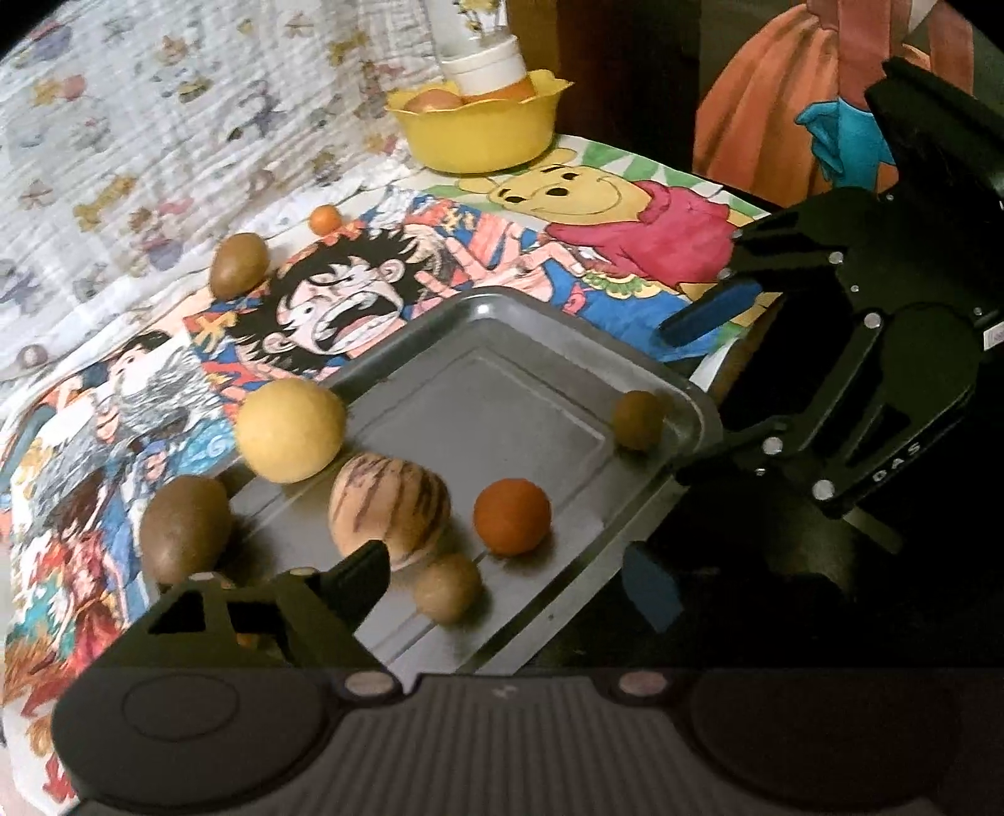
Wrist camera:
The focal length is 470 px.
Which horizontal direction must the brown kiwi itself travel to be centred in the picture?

right

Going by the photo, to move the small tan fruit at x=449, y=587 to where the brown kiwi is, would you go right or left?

left

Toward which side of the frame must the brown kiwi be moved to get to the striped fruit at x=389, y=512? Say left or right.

right

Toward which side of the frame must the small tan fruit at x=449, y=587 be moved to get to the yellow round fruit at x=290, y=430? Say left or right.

left

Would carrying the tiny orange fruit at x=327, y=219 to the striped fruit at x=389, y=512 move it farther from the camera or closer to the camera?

closer

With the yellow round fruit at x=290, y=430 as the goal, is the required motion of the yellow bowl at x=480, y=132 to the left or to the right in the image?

left

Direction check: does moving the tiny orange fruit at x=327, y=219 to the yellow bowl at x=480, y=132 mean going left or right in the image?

right

